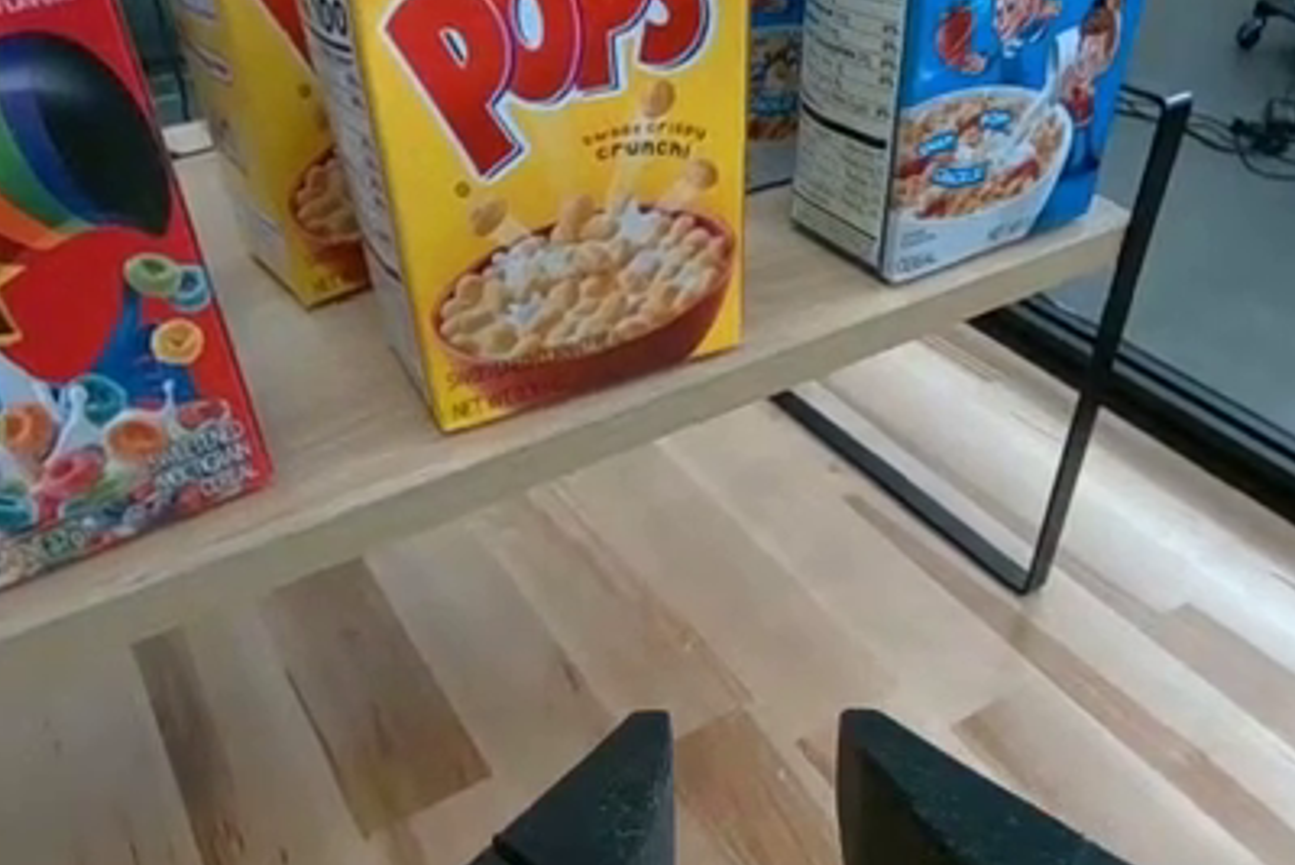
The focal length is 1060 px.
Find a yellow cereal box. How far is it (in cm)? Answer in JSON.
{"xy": [535, 102], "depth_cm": 18.6}
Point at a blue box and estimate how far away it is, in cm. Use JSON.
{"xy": [959, 79], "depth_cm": 23.5}
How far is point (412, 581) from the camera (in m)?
0.403
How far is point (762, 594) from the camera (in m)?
0.396
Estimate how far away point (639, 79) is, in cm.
19.2
